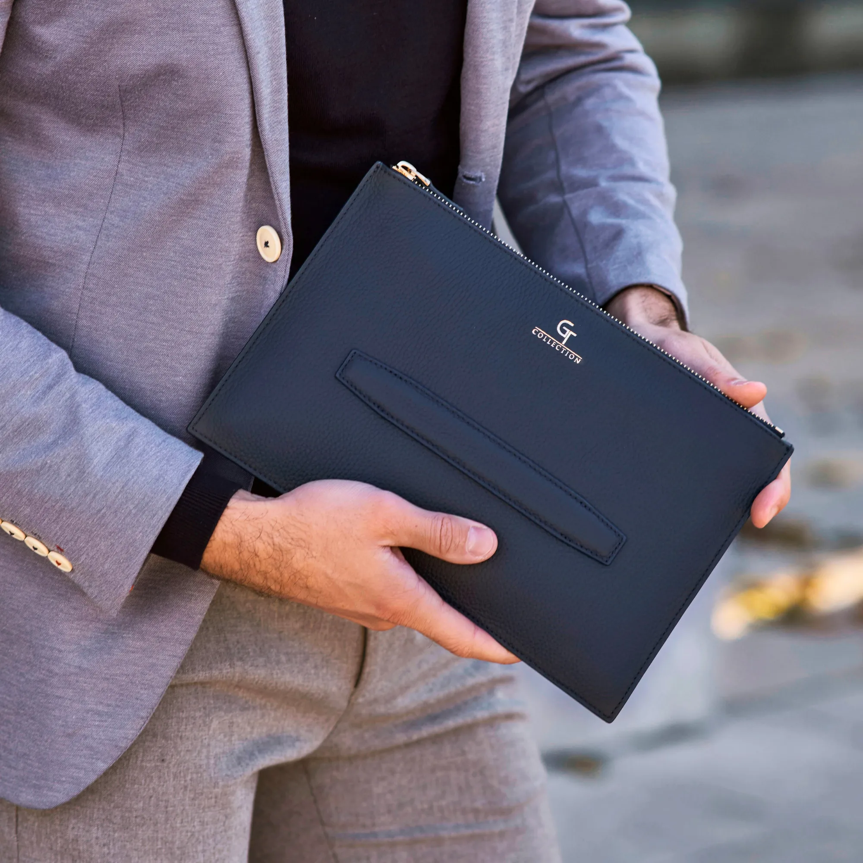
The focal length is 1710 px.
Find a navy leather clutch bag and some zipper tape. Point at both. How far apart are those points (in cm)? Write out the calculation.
Navy leather clutch bag: pixel (499, 430), depth ≈ 93.1 cm
Zipper tape: pixel (456, 209), depth ≈ 94.3 cm
Difference across the image ≈ 12.4 cm
Depth difference = 94.3 - 93.1 = 1.2 cm
Total distance = √(difference across the image² + depth difference²) = √(12.4² + 1.2²) = 12.5 cm
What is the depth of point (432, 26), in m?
1.01
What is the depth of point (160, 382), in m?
0.93
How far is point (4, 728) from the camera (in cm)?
93.7
